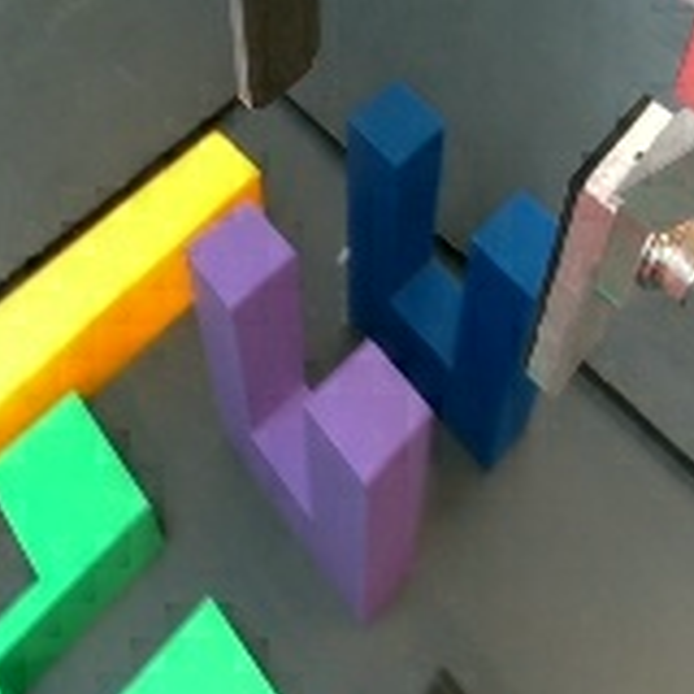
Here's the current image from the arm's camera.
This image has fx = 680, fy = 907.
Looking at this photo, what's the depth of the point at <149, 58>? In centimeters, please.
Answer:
41 cm.
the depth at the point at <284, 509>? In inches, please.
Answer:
12 in.
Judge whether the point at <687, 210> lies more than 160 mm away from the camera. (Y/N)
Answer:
N.
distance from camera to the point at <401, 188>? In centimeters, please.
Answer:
28 cm.
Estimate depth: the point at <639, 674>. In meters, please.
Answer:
0.28 m.
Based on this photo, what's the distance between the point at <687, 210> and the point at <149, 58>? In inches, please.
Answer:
15 in.
